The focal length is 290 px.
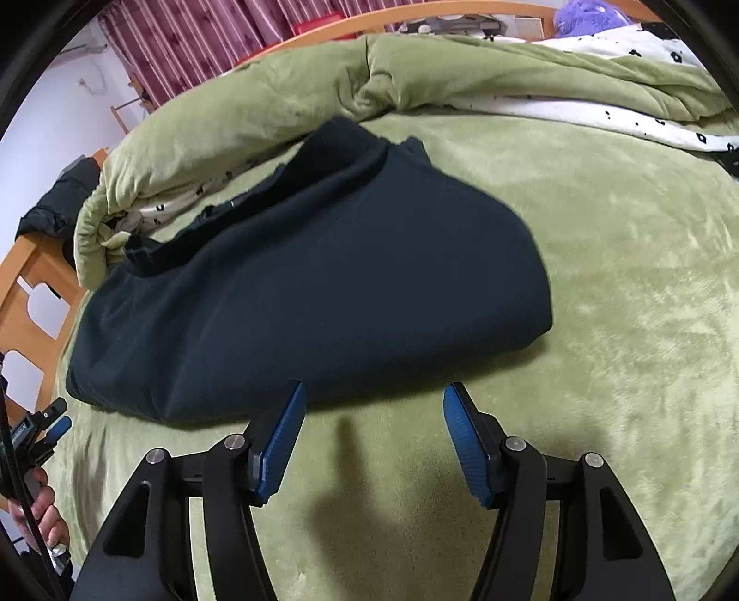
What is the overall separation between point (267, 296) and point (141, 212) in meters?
0.64

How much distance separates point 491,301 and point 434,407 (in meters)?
0.06

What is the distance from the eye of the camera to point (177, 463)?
63 mm

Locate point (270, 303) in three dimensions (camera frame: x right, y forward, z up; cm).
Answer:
(-5.8, 15.1, 0.7)

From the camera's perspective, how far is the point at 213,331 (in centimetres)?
15.0

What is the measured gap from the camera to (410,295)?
0.13m

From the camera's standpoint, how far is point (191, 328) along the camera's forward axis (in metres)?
0.16

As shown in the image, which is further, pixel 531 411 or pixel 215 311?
pixel 215 311

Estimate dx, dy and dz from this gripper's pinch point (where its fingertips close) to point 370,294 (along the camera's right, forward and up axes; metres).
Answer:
(-0.003, 0.010, 0.047)

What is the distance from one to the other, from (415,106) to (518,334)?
46.1 centimetres

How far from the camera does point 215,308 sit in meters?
0.16

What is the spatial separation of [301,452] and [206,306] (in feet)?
0.36

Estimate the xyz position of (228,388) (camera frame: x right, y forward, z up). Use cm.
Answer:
(-8.0, 13.7, -4.0)

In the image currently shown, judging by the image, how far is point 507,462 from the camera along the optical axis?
0.07 m

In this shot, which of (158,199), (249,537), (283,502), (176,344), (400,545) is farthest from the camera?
(158,199)

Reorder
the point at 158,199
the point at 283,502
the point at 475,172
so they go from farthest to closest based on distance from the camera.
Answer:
the point at 158,199 → the point at 475,172 → the point at 283,502

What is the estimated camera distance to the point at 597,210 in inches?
6.76

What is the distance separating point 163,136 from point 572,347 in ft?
2.25

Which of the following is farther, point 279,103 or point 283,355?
point 279,103

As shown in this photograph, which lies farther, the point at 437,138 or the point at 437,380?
the point at 437,138

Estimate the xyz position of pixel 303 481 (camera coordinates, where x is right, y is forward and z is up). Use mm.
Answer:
(-39, 131, -90)

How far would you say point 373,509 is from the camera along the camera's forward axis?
0.11 meters

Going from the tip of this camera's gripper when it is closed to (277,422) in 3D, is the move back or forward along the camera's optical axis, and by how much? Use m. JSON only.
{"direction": "back", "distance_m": 0.046}

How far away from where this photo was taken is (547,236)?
0.17m

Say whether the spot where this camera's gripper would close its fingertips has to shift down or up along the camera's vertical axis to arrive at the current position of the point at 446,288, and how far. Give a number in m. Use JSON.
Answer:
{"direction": "up", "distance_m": 0.049}

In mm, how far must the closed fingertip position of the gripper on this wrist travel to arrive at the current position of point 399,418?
22

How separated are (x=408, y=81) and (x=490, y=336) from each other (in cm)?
44.0
